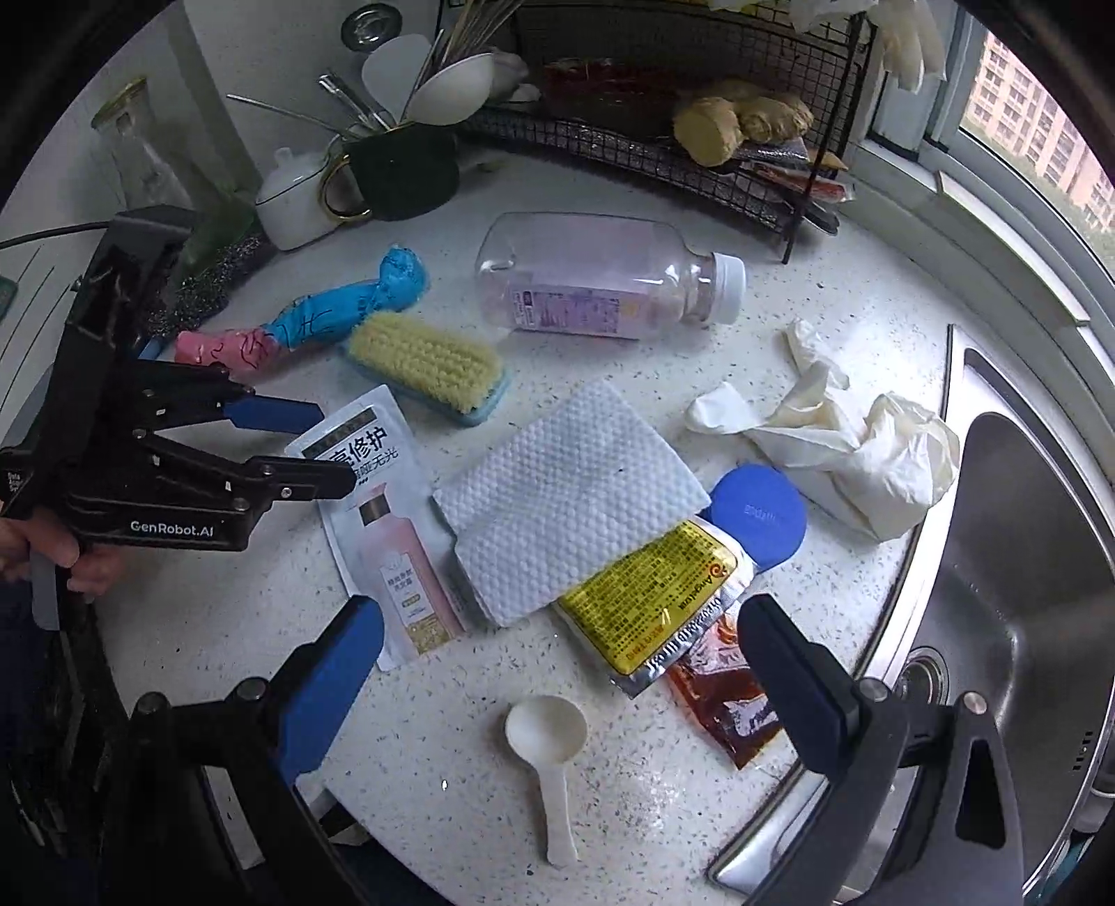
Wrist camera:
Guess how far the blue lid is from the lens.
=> approximately 15.4 cm
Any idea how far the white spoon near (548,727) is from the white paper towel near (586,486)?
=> approximately 9.6 cm
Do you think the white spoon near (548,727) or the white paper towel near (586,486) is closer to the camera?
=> the white spoon
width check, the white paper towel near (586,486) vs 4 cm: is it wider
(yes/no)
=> yes
